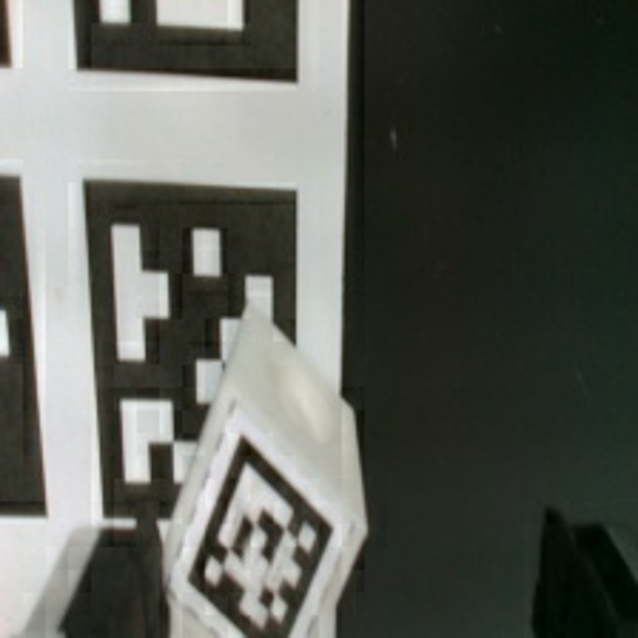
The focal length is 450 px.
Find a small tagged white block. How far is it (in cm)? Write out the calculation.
Location: (269, 525)
Edges: (194, 464), (366, 525)
Apparent size = sqrt((366 - 194)**2 + (525 - 464)**2) = 182 px
Real size ~ 3.1 cm
Distance = focal length * real size / apparent size = 450 * 3.1 / 182 = 7.7 cm
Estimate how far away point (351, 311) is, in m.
0.11
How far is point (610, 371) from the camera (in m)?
0.11
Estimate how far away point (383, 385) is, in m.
0.11
